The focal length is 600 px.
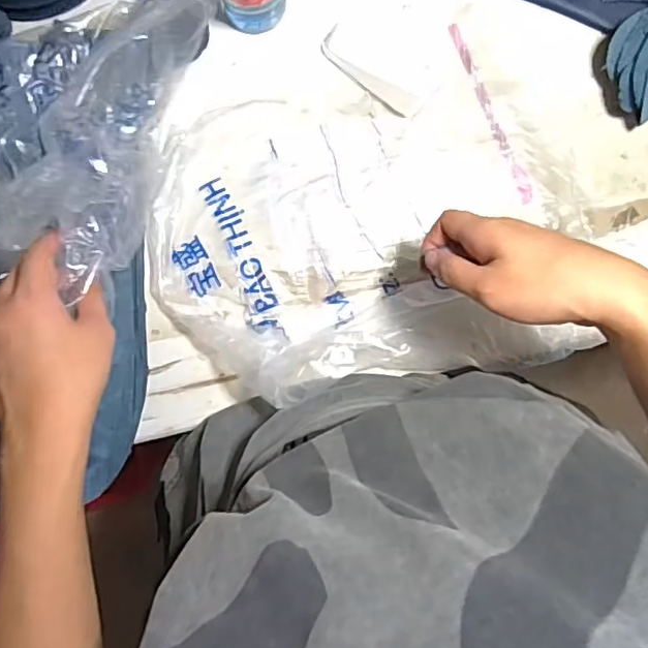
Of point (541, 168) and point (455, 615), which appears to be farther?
point (541, 168)

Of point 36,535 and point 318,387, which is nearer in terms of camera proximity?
point 36,535

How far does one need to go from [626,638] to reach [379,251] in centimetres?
35.6

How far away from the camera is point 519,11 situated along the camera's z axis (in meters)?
0.538

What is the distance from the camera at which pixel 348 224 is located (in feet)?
1.764

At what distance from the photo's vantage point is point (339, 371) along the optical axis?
0.506m

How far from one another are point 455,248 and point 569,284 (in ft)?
0.329

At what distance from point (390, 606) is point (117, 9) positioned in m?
0.481

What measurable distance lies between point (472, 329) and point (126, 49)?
376 mm

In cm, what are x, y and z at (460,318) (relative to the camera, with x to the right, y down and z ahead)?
(12.0, -1.1, 54.3)

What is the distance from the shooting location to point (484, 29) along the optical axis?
52.0 cm

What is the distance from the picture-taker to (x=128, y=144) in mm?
441

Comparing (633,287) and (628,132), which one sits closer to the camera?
(633,287)

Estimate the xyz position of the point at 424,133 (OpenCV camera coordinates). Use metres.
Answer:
(0.092, -0.180, 0.535)

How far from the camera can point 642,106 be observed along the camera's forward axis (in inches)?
19.70

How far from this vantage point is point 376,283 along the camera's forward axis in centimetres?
54.2

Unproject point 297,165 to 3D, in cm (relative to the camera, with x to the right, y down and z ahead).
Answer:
(-2.6, -15.1, 53.8)

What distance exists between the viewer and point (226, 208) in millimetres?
534

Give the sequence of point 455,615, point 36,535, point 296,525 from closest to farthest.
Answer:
point 455,615, point 296,525, point 36,535

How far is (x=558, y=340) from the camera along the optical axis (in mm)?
545

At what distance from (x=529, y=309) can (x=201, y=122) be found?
13.18 inches

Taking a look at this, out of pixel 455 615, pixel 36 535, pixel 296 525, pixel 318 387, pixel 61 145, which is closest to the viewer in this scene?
pixel 455 615

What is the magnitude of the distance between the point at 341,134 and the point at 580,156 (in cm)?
21.6
